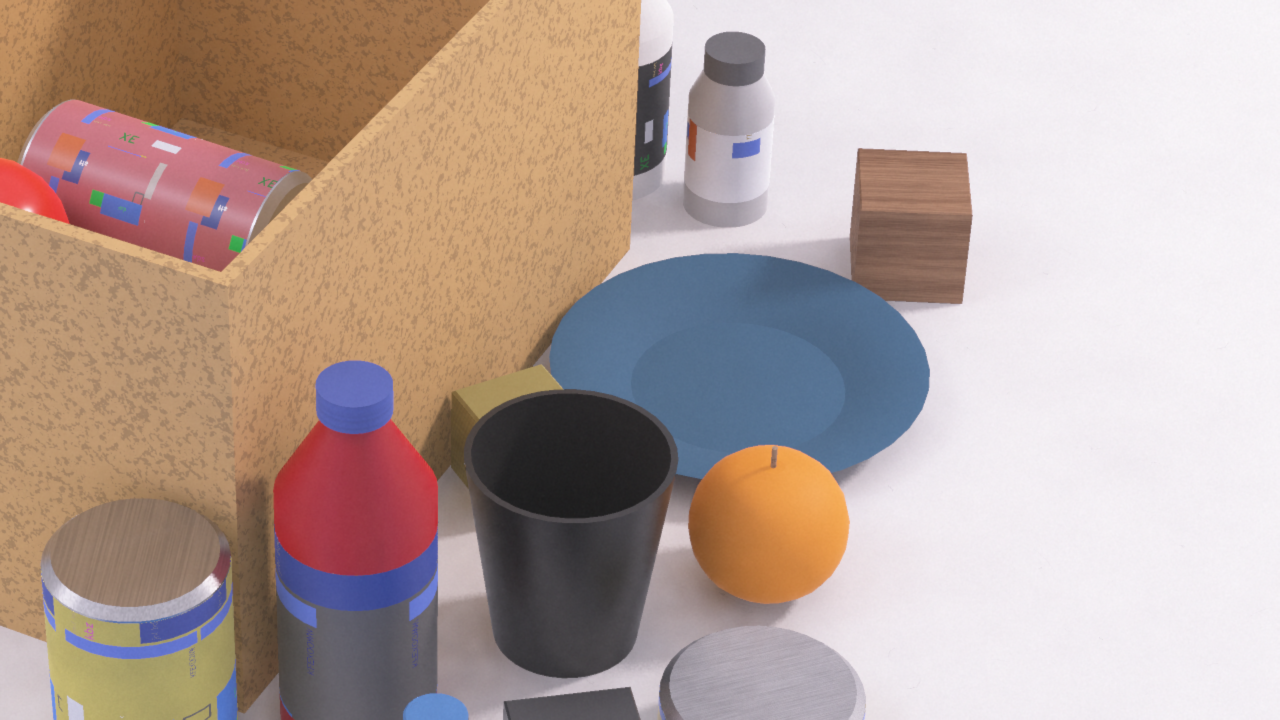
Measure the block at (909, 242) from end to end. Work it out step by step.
Real size ≈ 7.4 cm
Opposite edges: (907, 301), (914, 151)
Apparent size = √((914 − 907)² + (301 − 151)²) = 150 px
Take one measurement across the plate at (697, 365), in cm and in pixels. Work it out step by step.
Real size ≈ 17.8 cm
Opposite edges: (551, 373), (926, 355)
Apparent size = √((926 − 551)² + (373 − 355)²) = 375 px
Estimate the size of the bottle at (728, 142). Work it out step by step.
Real size ≈ 10.0 cm
Opposite edges: (723, 227), (736, 31)
Apparent size = √((736 − 723)² + (227 − 31)²) = 196 px
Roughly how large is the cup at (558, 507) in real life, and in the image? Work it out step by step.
Real size ≈ 12.0 cm
Opposite edges: (521, 666), (586, 390)
Apparent size = √((586 − 521)² + (666 − 390)²) = 284 px
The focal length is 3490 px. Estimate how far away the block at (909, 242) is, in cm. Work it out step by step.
Distance from the camera = focal length × real size ÷ apparent size = 3490 × 7.4 ÷ 150 = 172.2 cm
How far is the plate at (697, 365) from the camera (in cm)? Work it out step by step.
Distance from the camera = focal length × real size ÷ apparent size = 3490 × 17.8 ÷ 375 = 165.7 cm
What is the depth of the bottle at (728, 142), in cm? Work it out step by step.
Distance from the camera = focal length × real size ÷ apparent size = 3490 × 10.0 ÷ 196 = 178.1 cm
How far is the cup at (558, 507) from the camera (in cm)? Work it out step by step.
Distance from the camera = focal length × real size ÷ apparent size = 3490 × 12.0 ÷ 284 = 147.5 cm
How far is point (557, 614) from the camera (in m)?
1.453
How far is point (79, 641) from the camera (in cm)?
135.4
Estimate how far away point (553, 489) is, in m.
1.504
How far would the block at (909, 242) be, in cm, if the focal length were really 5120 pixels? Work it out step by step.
Distance from the camera = focal length × real size ÷ apparent size = 5120 × 7.4 ÷ 150 = 252.6 cm
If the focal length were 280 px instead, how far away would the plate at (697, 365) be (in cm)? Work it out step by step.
Distance from the camera = focal length × real size ÷ apparent size = 280 × 17.8 ÷ 375 = 13.3 cm
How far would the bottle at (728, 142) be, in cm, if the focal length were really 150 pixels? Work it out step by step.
Distance from the camera = focal length × real size ÷ apparent size = 150 × 10.0 ÷ 196 = 7.7 cm
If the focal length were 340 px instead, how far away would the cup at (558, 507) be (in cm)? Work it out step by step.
Distance from the camera = focal length × real size ÷ apparent size = 340 × 12.0 ÷ 284 = 14.4 cm
